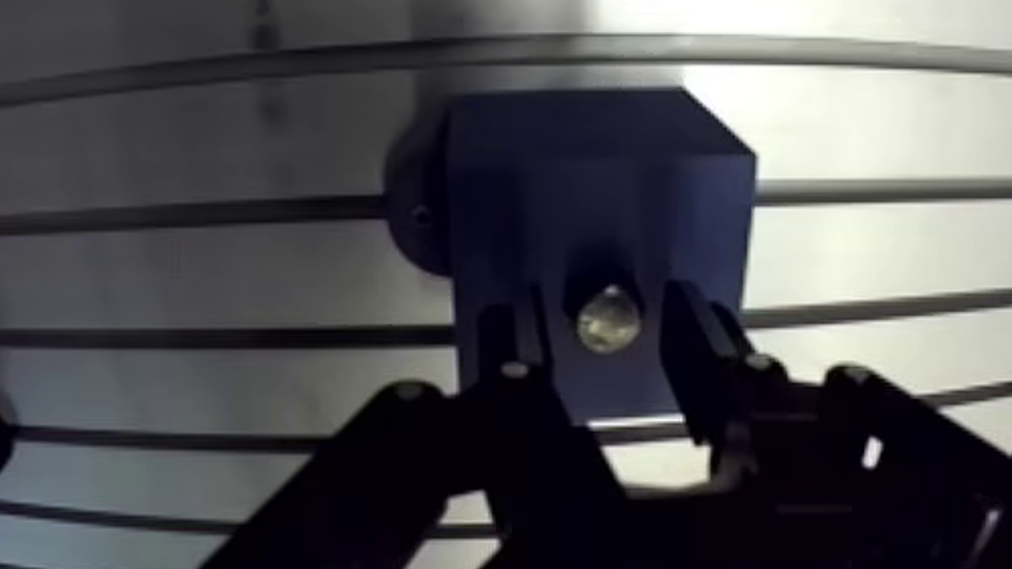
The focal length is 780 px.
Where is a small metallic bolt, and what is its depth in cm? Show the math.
Location: (612, 316)
Opposite edges: (586, 345), (632, 299)
Size in the image = √((632 - 586)² + (345 - 299)²) = 65 px
Actual size ≈ 1.6 cm
Depth = focal length · actual size / size in the image = 780 · 1.6 / 65 = 19.2 cm
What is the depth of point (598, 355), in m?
0.194
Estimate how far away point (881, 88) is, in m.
0.238
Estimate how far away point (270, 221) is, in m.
0.260
